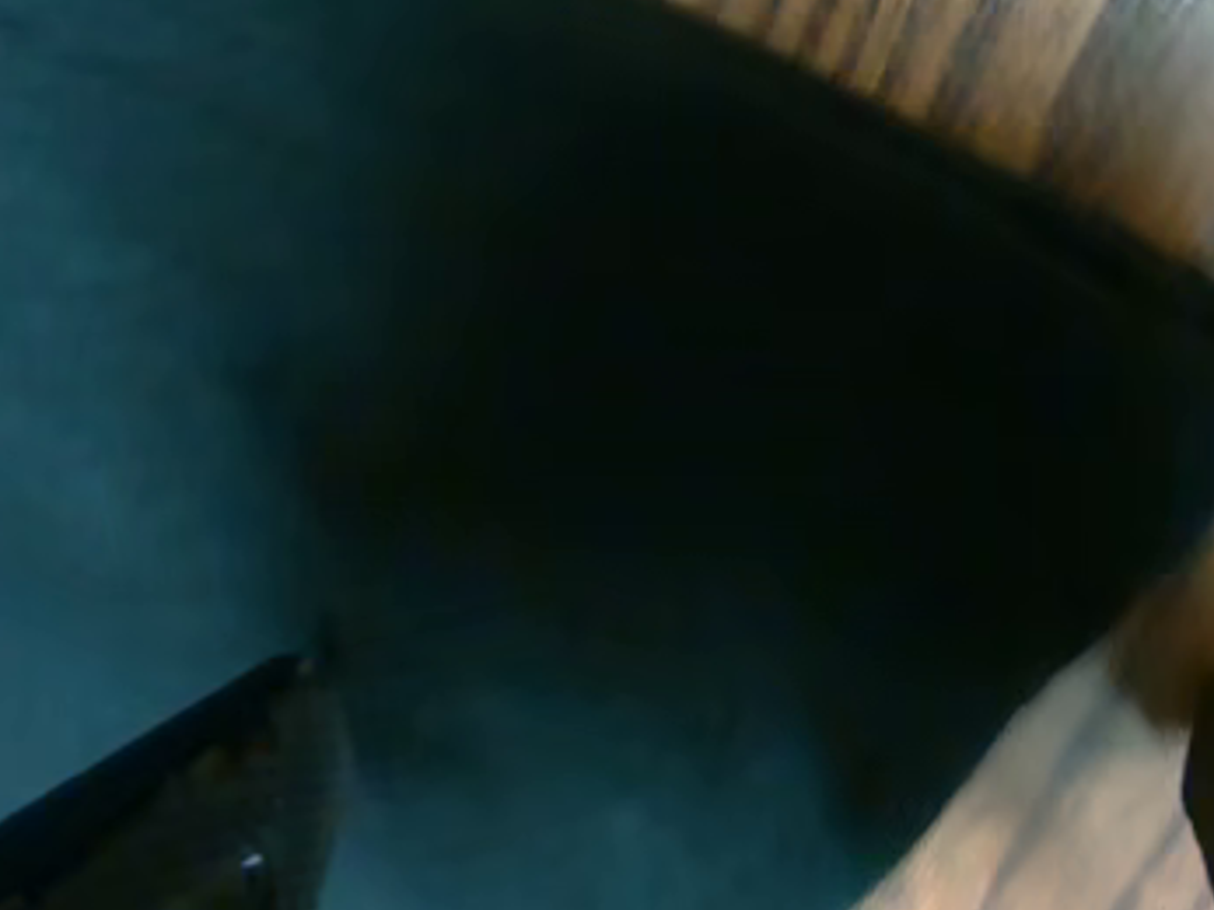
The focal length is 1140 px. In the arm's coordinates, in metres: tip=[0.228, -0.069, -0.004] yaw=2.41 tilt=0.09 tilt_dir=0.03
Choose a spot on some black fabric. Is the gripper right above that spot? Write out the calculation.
Black fabric: pixel (278, 278)
Spot straight below the gripper: (760, 715)
Offset right in the picture ≈ -0.034 m
Offset up in the picture ≈ 0.039 m
Picture right, in the arm's axes = (cos(yaw), sin(yaw)) = (cos(2.41), sin(2.41)) = (-0.744, 0.668)
Picture up, in the arm's axes = (-sin(yaw), cos(yaw)) = (-0.668, -0.744)
Move = offset right × picture right + offset up × picture up = -0.034 × (-0.744, 0.668) + 0.039 × (-0.668, -0.744) = (-0.001, -0.052) m
New position = tip + move = (0.228, -0.069) + (-0.001, -0.052) = (0.227, -0.121) m
Distance to move = √((-0.001)² + (-0.052)²) = 0.052 m
Lined up (within 0.02 m)? 0.052 ≥ 0.02, so no
